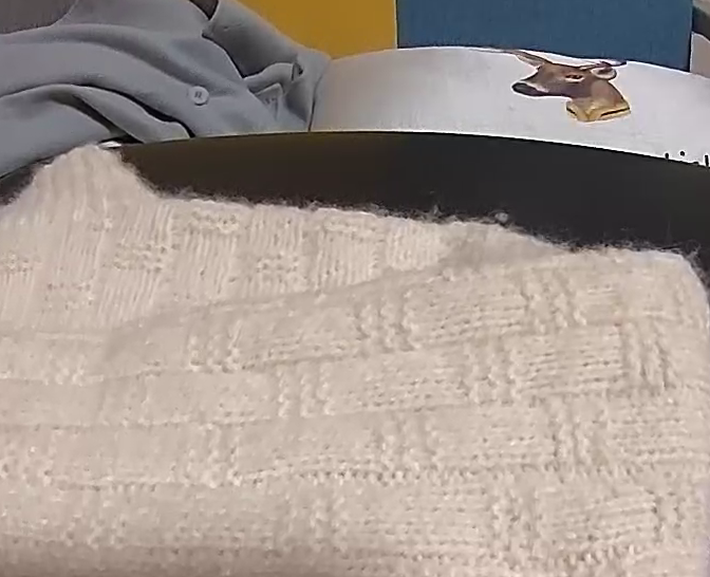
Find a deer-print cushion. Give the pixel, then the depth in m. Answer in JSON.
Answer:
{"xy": [556, 103], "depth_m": 0.517}

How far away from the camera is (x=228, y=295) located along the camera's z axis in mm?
170

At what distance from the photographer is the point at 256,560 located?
0.351ft

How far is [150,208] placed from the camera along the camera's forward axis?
19.6cm

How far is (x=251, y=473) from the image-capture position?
121mm

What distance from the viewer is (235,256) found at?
18.0 cm

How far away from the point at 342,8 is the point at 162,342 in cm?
65.4

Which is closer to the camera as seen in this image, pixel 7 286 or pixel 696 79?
pixel 7 286

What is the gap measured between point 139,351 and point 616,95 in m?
0.507

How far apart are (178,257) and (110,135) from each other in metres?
0.433

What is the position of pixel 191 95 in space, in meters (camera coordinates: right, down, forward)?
(-0.149, -0.190, 0.593)

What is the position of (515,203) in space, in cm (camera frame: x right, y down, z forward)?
(5.9, -3.3, 23.5)

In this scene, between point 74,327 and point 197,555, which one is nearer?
point 197,555

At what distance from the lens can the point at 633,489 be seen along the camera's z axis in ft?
0.374

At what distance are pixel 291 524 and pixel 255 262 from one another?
0.275 ft

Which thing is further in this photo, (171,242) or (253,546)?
(171,242)

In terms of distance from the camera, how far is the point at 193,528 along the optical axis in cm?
11.2

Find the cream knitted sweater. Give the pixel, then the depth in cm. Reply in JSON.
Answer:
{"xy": [122, 468], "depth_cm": 12.4}

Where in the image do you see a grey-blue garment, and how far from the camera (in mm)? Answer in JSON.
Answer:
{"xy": [38, 96], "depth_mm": 537}

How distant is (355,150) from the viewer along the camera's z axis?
0.895ft
